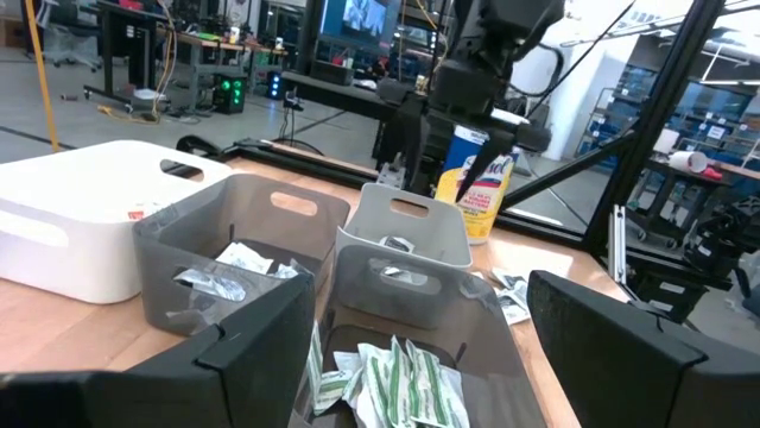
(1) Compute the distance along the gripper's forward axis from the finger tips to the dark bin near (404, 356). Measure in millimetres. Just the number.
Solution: 180
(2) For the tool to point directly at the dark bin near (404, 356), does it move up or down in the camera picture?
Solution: down
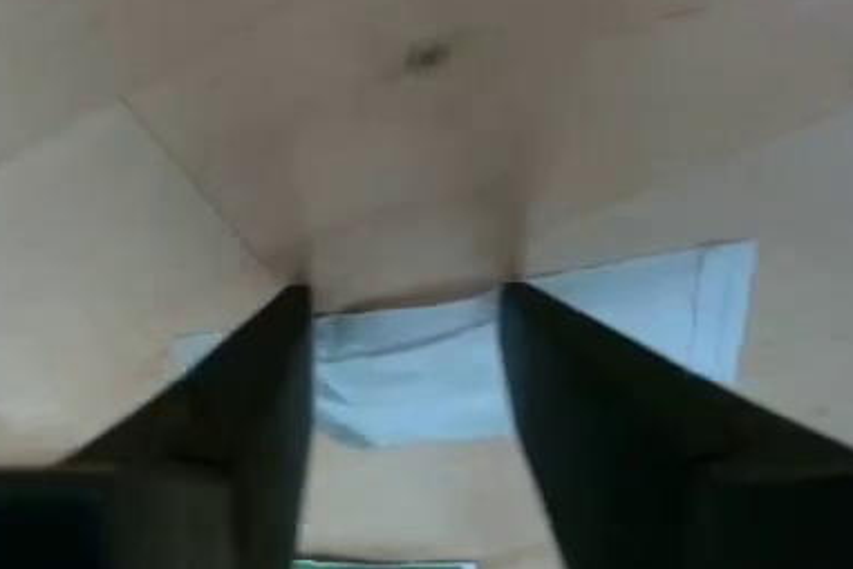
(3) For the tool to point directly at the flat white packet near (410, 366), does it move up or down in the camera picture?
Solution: down
